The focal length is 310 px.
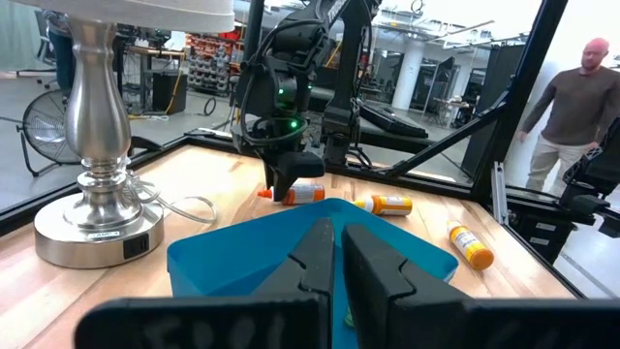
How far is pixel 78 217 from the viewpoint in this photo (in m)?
0.374

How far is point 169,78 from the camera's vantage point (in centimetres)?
394.5

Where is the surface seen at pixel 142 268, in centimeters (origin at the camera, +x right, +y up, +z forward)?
(-20.8, -11.1, 38.2)

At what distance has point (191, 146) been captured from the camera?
0.832 meters

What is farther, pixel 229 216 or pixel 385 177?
pixel 385 177

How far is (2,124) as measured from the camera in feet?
9.271

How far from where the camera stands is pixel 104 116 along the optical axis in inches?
13.54

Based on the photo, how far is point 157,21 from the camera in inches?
10.30

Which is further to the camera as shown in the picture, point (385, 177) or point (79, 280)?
point (385, 177)

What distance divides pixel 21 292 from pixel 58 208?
11.0cm

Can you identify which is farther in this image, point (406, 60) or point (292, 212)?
point (406, 60)

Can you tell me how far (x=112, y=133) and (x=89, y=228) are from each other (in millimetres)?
119

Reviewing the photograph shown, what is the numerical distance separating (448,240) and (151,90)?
4.232 m

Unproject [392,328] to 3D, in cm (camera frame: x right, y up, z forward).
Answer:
(1.6, -2.9, 6.1)

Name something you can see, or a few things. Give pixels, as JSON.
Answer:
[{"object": "person", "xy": [568, 102]}]

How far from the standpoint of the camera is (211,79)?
15.101ft

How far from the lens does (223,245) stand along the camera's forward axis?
33.9cm

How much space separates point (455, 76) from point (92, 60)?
4.969 metres
